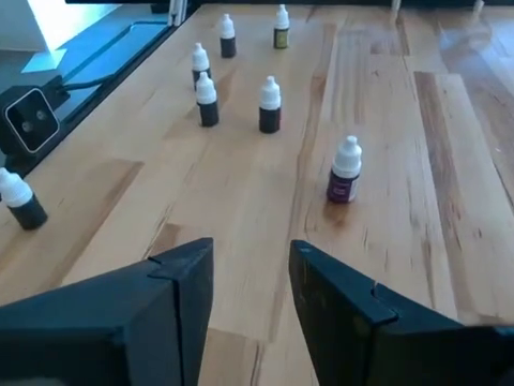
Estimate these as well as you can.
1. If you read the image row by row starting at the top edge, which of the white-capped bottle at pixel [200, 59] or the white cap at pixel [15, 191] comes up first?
the white-capped bottle
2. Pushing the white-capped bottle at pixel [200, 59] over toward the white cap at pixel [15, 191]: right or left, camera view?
left
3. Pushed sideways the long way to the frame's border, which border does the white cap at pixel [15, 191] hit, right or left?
right
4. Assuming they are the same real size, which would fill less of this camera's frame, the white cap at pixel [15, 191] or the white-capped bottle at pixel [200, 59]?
the white-capped bottle
